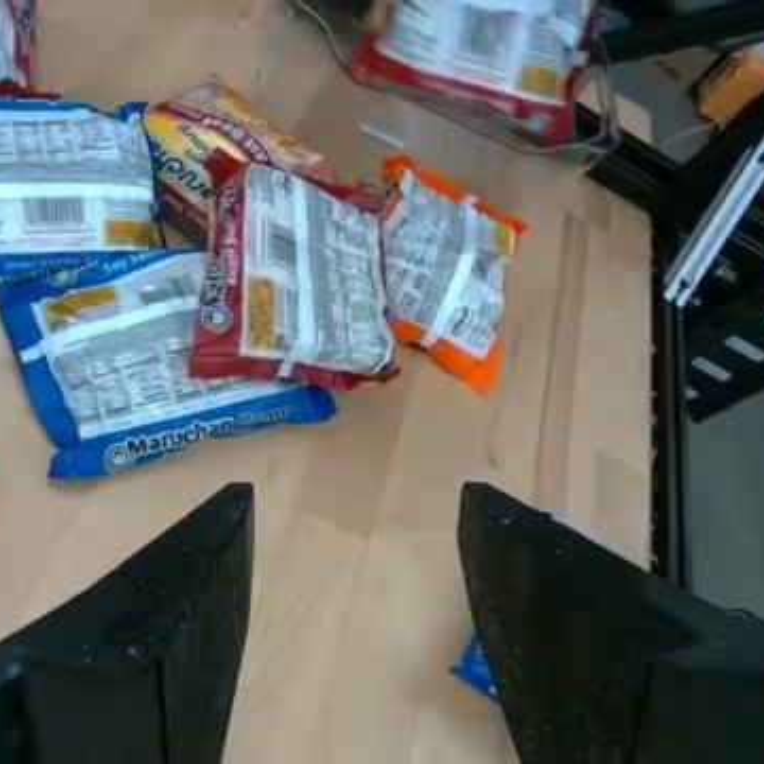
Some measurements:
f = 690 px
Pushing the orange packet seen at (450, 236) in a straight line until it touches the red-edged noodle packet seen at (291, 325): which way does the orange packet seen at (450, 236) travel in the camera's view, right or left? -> Left.
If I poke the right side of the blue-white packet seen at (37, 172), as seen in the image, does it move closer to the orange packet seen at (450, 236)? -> No.
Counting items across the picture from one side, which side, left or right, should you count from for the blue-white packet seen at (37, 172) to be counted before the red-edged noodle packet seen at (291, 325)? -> Left.
